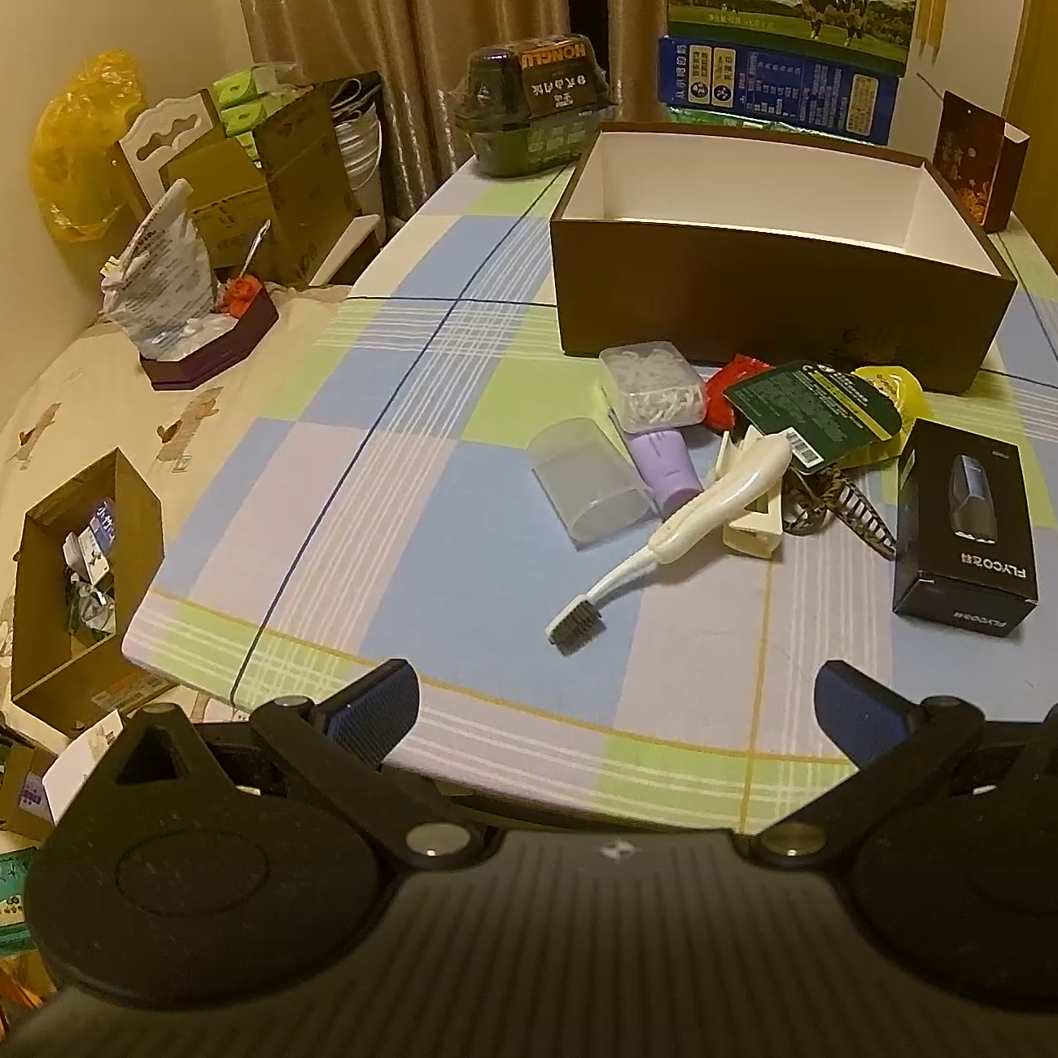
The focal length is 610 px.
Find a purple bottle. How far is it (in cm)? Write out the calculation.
Position in the image: (669, 465)
Edge pixels: (641, 477), (689, 454)
Size in the image = sqrt((689 - 641)^2 + (477 - 454)^2) = 53 px
True size ≈ 3.3 cm
Depth = focal length * true size / size in the image = 610 * 3.3 / 53 = 38.0 cm
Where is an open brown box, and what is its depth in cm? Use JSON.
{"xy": [774, 302], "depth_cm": 40.7}
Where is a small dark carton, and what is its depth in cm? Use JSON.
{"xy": [978, 165], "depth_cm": 56.0}
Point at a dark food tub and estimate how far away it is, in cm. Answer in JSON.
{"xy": [535, 102], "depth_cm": 59.7}
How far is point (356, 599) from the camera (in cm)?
34.1
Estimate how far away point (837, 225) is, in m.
0.58
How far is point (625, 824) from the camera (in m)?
0.27
